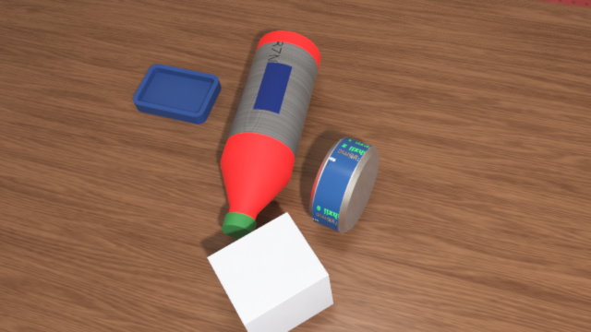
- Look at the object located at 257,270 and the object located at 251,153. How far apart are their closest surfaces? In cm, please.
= 1.6
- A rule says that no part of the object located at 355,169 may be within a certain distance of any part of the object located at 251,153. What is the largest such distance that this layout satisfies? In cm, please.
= 3.7
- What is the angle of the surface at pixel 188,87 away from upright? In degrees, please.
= 90
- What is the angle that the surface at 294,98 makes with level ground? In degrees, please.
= 47
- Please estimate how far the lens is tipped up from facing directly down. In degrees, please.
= 32
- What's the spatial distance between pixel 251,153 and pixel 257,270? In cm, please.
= 11.7
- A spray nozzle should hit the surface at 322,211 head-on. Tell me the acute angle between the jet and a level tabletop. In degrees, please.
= 19
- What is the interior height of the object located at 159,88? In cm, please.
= 0.9
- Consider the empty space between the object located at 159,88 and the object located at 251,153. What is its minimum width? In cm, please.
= 4.4
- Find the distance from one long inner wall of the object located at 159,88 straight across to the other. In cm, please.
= 4.9
